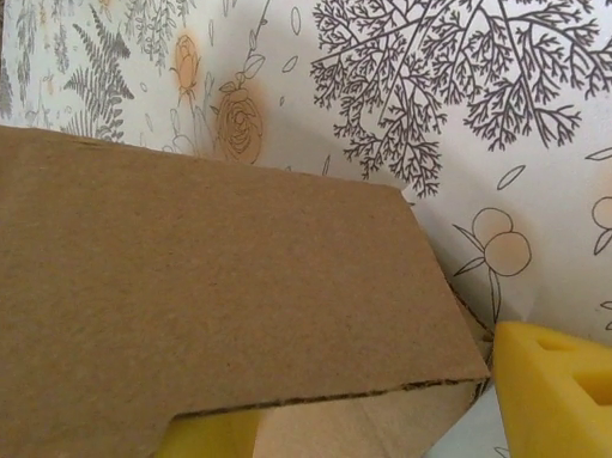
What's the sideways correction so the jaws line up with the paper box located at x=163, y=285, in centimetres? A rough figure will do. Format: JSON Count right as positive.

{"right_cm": -3}

